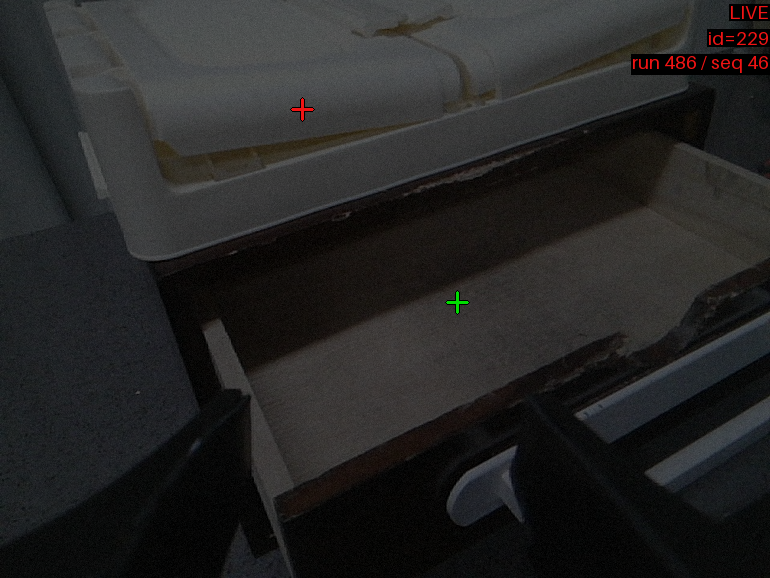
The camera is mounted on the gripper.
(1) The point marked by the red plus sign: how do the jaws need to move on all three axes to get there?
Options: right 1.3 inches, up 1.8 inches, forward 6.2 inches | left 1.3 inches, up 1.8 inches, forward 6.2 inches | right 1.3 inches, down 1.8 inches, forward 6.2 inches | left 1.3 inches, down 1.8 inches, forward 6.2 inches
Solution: left 1.3 inches, up 1.8 inches, forward 6.2 inches
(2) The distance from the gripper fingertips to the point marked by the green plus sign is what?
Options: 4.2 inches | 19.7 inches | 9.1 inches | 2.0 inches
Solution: 9.1 inches
